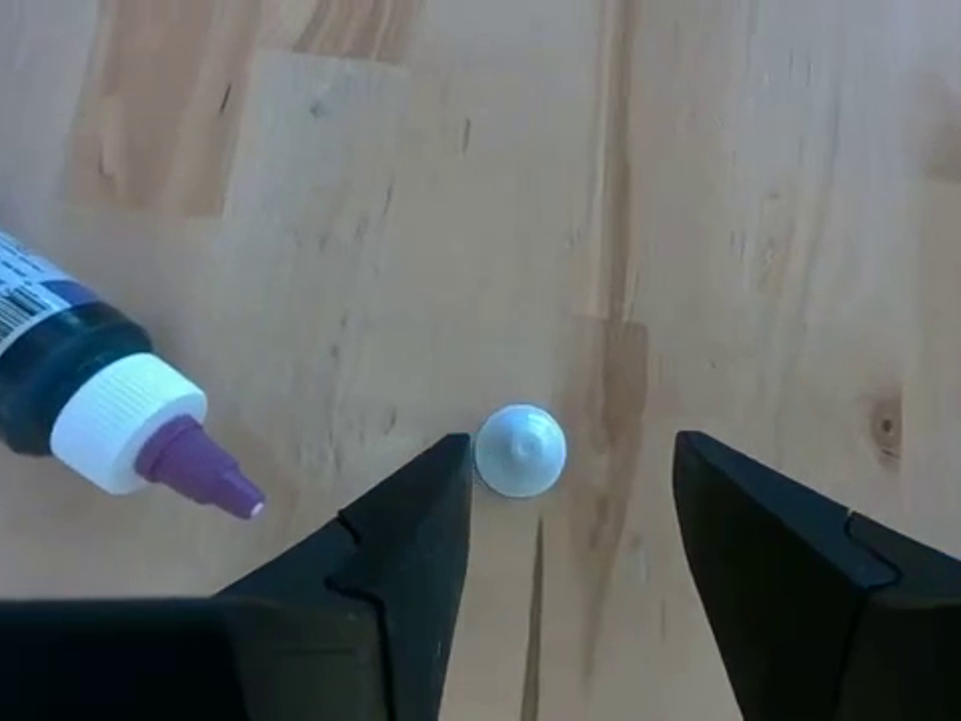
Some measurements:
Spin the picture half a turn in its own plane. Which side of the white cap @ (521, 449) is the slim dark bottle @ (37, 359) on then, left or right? Right
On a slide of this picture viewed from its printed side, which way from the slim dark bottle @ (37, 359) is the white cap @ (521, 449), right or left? Right
